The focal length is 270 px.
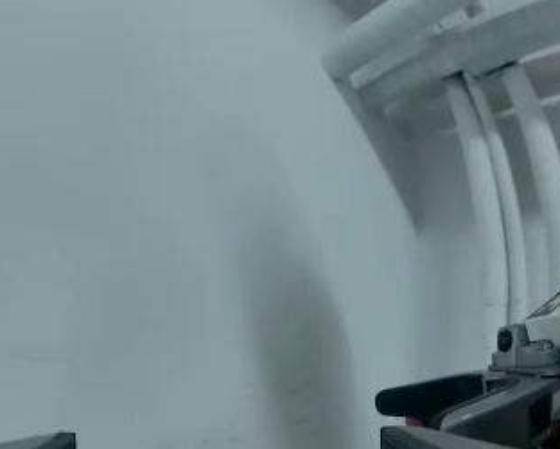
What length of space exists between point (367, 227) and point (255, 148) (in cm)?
40.9

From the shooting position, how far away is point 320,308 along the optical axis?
60.8cm

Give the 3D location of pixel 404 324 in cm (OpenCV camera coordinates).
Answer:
(43.5, 31.5, 85.6)

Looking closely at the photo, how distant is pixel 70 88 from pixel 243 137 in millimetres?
348

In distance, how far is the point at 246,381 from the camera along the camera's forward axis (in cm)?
43.8

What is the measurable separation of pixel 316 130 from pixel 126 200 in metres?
0.56

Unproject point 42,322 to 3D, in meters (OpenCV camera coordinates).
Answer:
(-0.325, 0.116, 0.266)

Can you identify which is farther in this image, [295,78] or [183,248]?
[295,78]

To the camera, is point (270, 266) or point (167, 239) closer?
point (167, 239)

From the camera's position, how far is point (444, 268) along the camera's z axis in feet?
3.12

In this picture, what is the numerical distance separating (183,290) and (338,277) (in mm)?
401

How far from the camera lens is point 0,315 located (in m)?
0.23

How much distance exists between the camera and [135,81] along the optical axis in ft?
1.56

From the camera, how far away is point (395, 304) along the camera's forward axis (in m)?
0.84

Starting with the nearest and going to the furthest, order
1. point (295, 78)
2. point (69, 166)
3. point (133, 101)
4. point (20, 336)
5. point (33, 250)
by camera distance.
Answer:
point (20, 336) → point (33, 250) → point (69, 166) → point (133, 101) → point (295, 78)

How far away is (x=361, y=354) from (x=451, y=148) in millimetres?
897

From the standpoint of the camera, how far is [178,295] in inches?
16.04

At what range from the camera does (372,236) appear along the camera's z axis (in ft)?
2.72

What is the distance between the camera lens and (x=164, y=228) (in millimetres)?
426

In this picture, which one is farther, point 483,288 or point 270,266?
point 483,288

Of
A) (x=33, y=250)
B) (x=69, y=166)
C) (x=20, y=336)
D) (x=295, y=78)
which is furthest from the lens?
(x=295, y=78)

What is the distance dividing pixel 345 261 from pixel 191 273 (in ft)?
1.39

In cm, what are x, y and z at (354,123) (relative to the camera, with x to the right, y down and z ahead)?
(25.4, -34.8, 94.8)
